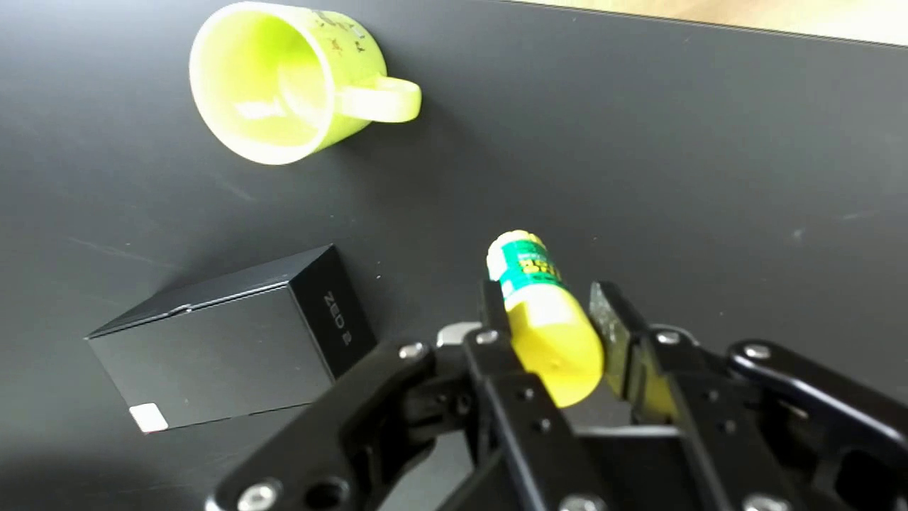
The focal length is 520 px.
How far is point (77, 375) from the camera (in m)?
0.56
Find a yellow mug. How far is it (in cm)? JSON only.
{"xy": [291, 84], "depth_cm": 37.3}
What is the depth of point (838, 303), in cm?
37.1
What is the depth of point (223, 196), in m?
0.44
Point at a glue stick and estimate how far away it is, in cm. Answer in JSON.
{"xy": [553, 334], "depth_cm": 15.5}
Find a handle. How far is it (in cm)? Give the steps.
Pixel: (386, 101)
Edge pixels: (338, 94), (420, 103)
Size in the image = sqrt((420 - 338)^2 + (103 - 94)^2) = 82 px
Real size ≈ 5.1 cm
Depth = focal length * real size / size in the image = 520 * 5.1 / 82 = 32.3 cm
